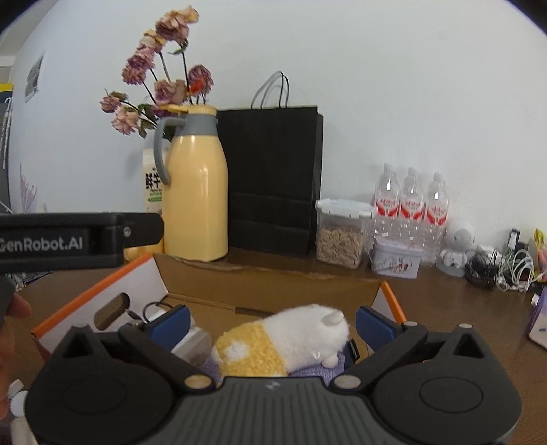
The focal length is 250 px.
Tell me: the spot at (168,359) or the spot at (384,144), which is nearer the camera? the spot at (168,359)
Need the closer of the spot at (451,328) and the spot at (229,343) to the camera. the spot at (229,343)
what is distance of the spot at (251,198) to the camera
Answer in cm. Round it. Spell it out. fifty-six centimetres
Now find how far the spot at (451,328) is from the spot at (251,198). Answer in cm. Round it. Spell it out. forty-eight centimetres
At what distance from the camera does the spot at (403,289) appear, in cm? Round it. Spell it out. forty-four centimetres
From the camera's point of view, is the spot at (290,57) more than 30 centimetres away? yep
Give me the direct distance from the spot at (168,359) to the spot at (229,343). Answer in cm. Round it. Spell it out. fourteen centimetres
